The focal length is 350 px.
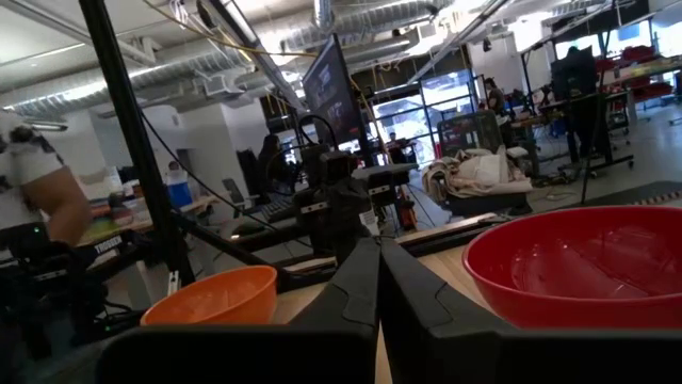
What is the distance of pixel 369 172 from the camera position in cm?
69.6

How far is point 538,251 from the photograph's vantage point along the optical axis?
18.25 inches

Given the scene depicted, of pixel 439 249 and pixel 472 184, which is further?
pixel 472 184

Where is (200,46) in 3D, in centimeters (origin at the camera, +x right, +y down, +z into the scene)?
(-143.7, -147.9, 345.8)

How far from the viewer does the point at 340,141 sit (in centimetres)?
130.8

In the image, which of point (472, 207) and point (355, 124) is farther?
point (472, 207)

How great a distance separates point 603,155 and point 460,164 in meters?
2.41

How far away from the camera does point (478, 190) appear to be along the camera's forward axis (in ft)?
6.76

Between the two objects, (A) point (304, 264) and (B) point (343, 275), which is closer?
(B) point (343, 275)

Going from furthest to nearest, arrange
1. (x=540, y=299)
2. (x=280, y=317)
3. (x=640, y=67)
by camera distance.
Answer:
(x=640, y=67) > (x=280, y=317) > (x=540, y=299)

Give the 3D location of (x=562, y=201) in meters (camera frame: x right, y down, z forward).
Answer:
(1.943, 0.066, 3.058)

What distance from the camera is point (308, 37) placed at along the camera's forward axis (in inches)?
149.51

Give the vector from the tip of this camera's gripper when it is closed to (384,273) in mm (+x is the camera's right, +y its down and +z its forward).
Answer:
(-1, 1, -24)

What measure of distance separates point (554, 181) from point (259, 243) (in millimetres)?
3681

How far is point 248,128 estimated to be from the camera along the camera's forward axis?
4.80m

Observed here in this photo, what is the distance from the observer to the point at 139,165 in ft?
2.35

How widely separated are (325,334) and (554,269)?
19.48 inches

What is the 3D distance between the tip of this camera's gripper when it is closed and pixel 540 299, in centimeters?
25.3

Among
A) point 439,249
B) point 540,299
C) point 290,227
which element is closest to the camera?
point 540,299

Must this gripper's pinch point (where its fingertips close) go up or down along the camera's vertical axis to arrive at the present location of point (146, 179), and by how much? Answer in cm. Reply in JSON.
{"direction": "up", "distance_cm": 4.7}

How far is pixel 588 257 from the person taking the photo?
436 millimetres

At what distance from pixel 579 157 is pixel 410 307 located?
4.54 meters

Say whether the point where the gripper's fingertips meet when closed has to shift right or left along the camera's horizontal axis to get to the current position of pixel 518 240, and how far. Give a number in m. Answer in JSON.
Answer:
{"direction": "right", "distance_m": 0.230}

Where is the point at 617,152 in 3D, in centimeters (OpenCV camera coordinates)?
(301.4, -45.8, 377.2)

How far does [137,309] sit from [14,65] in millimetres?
3516

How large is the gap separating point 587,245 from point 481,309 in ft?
1.59

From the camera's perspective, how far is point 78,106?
130.99 inches
